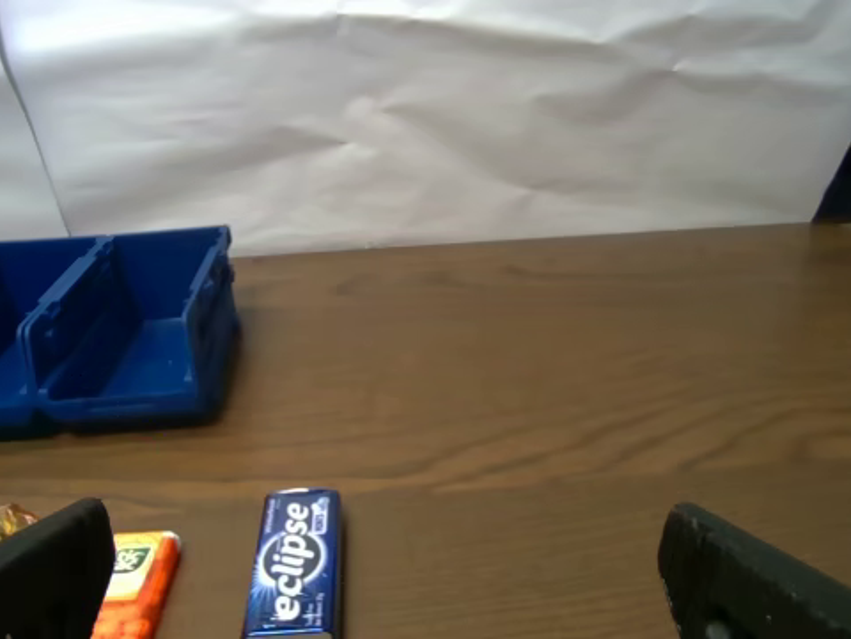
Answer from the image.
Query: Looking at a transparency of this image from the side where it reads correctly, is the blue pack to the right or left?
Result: left
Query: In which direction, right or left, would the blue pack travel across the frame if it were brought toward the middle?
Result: right
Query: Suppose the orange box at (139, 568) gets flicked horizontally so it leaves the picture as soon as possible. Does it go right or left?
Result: left
